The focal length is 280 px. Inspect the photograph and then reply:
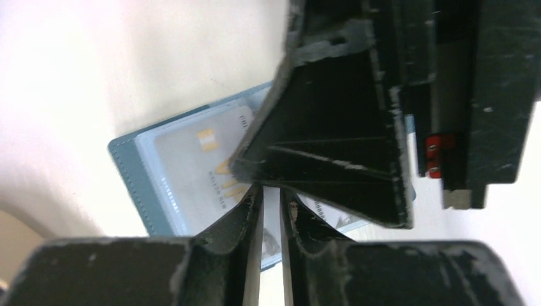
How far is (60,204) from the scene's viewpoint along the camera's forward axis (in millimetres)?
149

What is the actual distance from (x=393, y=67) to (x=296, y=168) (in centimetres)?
6.0

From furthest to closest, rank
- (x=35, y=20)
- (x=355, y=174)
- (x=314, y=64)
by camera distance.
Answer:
(x=35, y=20)
(x=355, y=174)
(x=314, y=64)

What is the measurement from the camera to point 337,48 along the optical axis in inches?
2.37

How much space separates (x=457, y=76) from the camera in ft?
0.210

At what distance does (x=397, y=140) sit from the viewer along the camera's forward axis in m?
0.064

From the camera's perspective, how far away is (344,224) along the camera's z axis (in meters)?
0.159

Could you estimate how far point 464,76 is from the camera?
0.063 m

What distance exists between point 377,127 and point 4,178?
0.609 feet

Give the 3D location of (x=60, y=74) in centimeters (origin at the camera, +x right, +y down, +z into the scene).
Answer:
(-11.5, -4.3, 14.7)

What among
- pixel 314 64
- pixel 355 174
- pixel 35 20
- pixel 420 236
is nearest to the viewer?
pixel 314 64

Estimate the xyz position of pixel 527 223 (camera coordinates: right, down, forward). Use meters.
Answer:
(0.179, 0.049, 0.194)

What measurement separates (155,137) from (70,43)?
0.069 meters

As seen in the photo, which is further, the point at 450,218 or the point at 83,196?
the point at 450,218

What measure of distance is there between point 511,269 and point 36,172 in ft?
1.012

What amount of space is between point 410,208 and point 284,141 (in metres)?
0.045

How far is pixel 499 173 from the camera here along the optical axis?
0.211ft

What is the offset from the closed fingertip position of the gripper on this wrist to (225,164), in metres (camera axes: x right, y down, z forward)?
(-0.025, -0.013, 0.001)

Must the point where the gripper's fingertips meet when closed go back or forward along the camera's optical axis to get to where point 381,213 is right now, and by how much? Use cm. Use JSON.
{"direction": "back", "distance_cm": 6.1}

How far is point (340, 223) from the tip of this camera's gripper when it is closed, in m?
0.046

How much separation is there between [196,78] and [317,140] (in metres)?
0.097

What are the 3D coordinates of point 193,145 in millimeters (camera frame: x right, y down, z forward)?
(-44, -4, 148)

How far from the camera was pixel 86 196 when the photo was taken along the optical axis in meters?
0.151

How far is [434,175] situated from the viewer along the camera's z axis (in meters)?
0.085

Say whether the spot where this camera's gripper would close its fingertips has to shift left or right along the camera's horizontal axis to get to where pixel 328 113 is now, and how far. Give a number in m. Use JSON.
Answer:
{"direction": "right", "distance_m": 0.018}

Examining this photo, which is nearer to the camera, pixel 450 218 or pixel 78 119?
pixel 78 119

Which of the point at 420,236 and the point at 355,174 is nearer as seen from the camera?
the point at 355,174
